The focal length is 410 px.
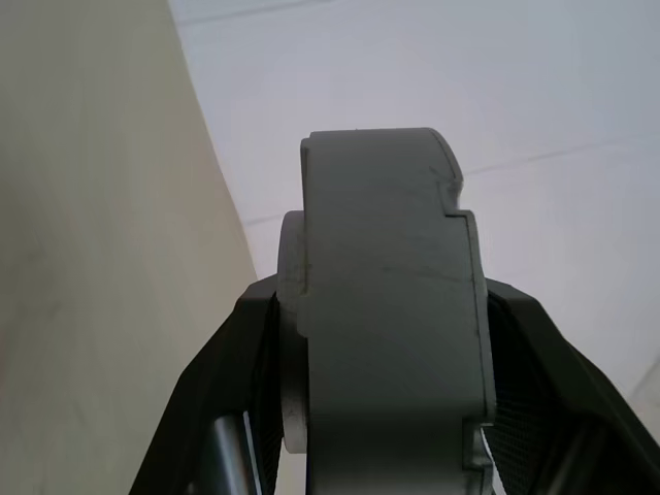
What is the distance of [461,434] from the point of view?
6.2 cm

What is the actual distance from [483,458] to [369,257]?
37mm

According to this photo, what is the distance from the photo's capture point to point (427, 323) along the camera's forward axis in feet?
0.213

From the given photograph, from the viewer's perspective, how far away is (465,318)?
0.066m

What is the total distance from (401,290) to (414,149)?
32mm

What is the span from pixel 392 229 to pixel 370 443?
1.39 inches

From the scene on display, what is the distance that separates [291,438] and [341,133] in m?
0.064

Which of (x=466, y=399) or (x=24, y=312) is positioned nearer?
(x=466, y=399)

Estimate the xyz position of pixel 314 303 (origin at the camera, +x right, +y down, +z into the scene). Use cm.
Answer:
(-0.3, 0.9, 6.7)

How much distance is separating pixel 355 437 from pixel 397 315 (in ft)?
0.066

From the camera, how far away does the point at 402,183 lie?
0.077 m

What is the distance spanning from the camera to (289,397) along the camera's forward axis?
2.99 inches

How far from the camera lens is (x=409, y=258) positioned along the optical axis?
0.227 feet

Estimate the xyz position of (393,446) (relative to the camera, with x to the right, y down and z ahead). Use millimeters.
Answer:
(10, 30, 62)

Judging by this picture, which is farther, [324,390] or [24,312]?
[24,312]

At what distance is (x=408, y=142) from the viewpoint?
0.276 feet

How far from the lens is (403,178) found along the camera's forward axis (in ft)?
0.255

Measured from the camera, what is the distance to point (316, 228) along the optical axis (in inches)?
2.86

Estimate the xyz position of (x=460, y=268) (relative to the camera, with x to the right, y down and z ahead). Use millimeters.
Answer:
(22, 3, 69)
